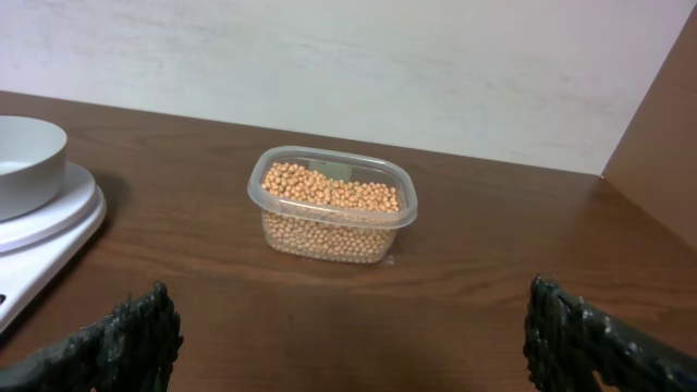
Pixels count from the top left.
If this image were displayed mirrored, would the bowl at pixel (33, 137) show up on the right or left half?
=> right
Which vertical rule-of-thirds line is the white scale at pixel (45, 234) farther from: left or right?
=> right
